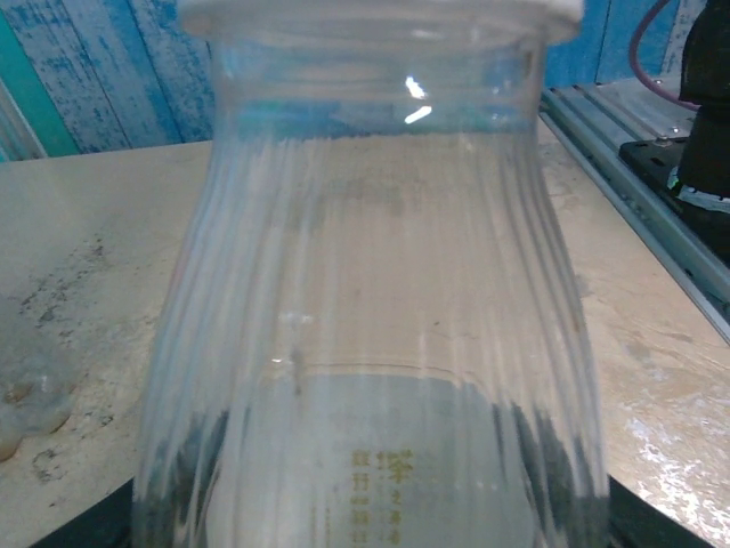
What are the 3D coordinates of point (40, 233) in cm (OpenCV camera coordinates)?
(-31.2, -3.9, 42.1)

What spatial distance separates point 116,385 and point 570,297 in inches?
10.89

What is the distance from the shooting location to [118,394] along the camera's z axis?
25.2 cm

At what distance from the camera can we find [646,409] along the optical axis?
0.685 ft

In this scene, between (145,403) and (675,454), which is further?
(145,403)

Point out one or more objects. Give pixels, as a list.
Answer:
- clear ribbed bottle (365, 343)

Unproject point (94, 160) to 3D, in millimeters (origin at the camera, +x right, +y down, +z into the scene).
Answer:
(-347, -145, 560)

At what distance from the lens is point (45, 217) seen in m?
0.447

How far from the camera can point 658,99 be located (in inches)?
20.05

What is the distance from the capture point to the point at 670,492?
0.586 feet

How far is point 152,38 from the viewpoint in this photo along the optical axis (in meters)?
0.552

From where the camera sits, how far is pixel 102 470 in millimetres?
215

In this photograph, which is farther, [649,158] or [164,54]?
[164,54]

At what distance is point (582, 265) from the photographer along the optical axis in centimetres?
29.5

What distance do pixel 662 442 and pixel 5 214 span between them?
0.596 m

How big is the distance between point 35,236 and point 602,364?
1.574 feet

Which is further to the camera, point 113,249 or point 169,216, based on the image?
point 169,216

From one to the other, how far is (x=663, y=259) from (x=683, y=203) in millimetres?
64
